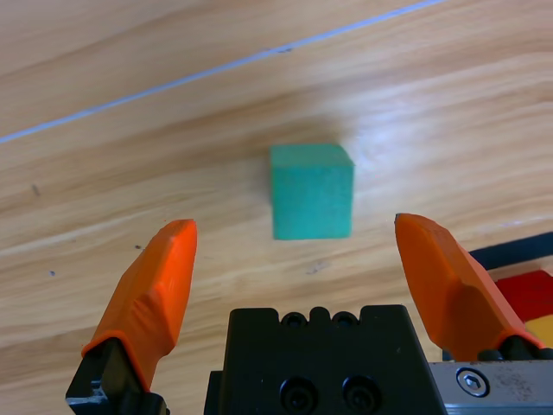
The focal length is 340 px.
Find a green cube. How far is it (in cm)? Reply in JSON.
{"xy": [312, 175], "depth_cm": 16.3}
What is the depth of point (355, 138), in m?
0.196
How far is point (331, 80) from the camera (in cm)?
18.3
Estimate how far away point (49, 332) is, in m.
0.260
